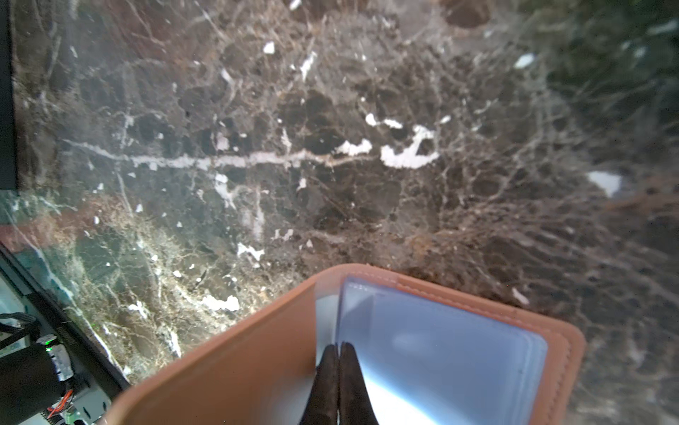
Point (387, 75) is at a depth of 91 mm.
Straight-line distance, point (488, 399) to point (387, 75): 121 mm.
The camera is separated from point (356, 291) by 108 mm.
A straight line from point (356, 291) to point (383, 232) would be 29 mm long.
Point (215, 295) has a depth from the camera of 151 mm.
